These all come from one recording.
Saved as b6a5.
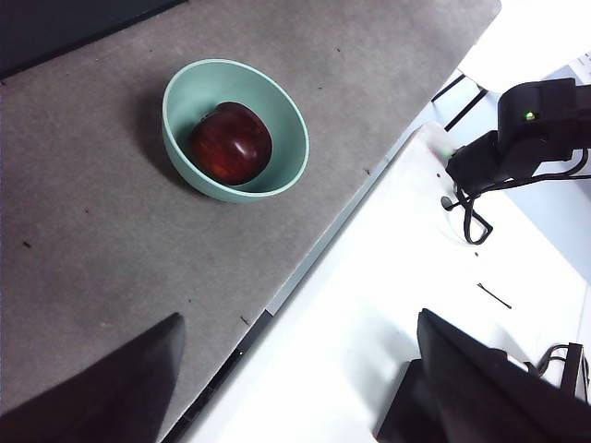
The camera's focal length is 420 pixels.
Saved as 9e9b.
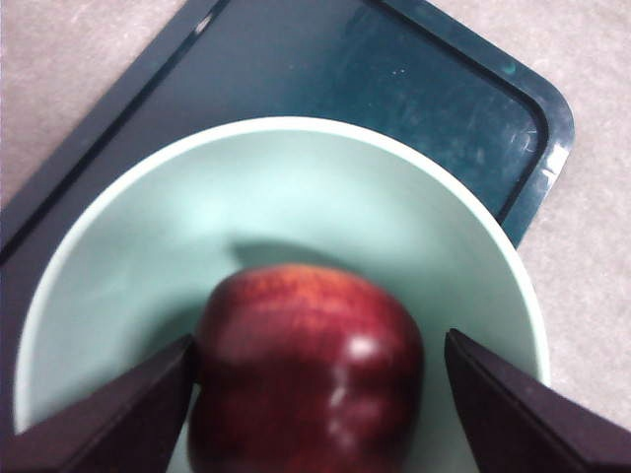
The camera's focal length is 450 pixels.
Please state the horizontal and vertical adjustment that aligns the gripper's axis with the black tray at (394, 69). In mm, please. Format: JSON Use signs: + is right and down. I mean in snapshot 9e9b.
{"right_mm": 29, "down_mm": -71}
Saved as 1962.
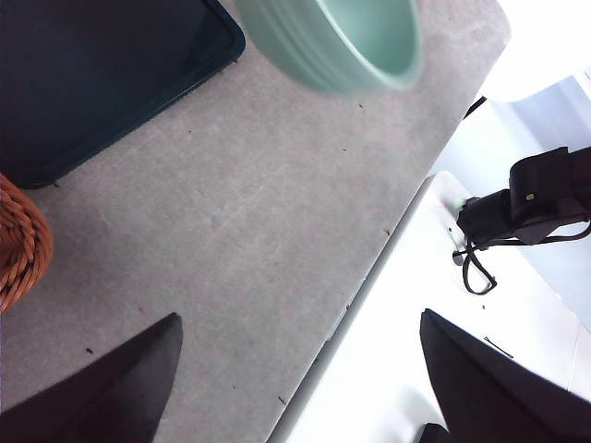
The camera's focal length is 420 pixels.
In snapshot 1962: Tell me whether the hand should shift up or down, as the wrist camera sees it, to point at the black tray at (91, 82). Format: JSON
{"estimate": "up"}
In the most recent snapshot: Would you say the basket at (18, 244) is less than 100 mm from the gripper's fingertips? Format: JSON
{"estimate": false}
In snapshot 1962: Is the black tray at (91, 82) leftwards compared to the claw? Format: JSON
{"estimate": true}
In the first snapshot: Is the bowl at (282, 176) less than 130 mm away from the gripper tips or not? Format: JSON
{"estimate": false}
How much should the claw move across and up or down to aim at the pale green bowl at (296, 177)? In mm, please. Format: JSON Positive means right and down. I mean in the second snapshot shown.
{"right_mm": -9, "down_mm": -41}
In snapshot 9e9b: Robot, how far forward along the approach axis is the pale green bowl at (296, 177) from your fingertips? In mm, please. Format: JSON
{"estimate_mm": 24}
